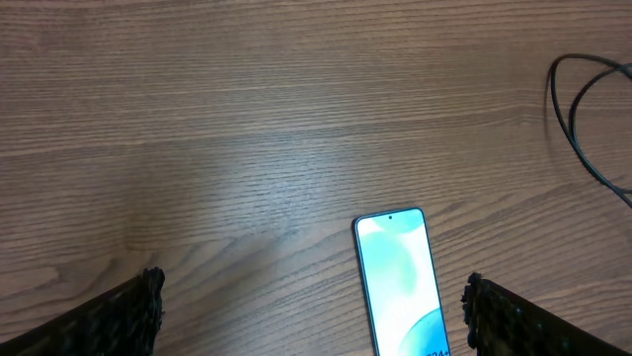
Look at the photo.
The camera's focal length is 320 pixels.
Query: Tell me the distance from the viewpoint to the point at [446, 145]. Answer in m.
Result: Around 0.353 m.
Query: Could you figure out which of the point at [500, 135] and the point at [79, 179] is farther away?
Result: My answer is the point at [500, 135].
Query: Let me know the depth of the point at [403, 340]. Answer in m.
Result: The point at [403, 340] sits about 0.302 m away.
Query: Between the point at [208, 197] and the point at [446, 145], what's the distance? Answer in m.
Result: I'd say 0.254 m.
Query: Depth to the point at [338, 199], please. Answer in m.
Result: I'd estimate 0.311 m.
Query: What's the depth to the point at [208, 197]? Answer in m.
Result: 0.280 m from the camera.
